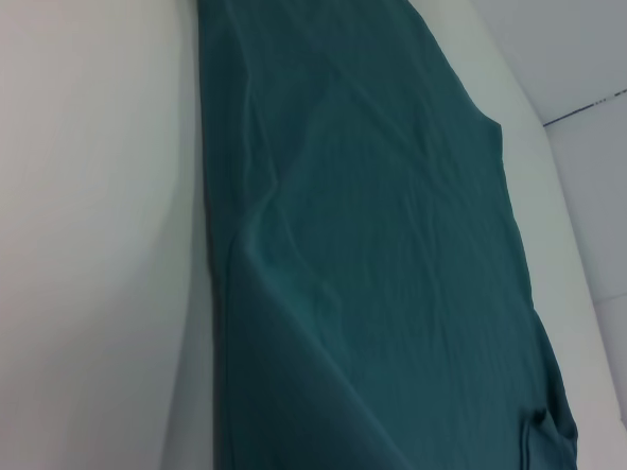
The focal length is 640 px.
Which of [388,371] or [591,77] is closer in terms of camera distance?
[388,371]

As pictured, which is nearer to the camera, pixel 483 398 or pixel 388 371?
pixel 388 371

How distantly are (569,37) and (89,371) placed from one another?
1.074 meters

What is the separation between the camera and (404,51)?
23.51 inches

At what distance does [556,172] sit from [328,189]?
912mm

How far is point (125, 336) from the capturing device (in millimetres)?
217

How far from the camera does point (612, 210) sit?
109.2cm

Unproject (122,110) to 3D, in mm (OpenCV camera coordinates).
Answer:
(-75, -49, 255)

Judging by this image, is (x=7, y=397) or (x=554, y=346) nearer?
(x=7, y=397)

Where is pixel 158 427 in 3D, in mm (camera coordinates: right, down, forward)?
(-51, 64, 215)

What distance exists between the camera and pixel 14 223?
0.196 meters

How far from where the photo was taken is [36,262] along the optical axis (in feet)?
0.647

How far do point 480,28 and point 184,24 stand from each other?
2.622 feet

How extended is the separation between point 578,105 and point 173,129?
1089 mm

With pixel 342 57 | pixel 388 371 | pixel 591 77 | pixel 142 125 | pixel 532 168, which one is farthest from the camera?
pixel 591 77

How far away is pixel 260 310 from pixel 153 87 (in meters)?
0.107

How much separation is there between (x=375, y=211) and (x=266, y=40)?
5.04 inches

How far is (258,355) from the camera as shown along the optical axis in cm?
24.8

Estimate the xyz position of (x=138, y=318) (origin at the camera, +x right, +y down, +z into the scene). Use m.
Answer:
(-0.061, 0.029, 0.224)

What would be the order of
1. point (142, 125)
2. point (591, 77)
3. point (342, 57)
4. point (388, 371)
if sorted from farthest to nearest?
point (591, 77) → point (342, 57) → point (388, 371) → point (142, 125)

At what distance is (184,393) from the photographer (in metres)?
0.230

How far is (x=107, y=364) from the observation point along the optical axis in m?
0.207

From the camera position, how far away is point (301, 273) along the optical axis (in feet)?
1.014
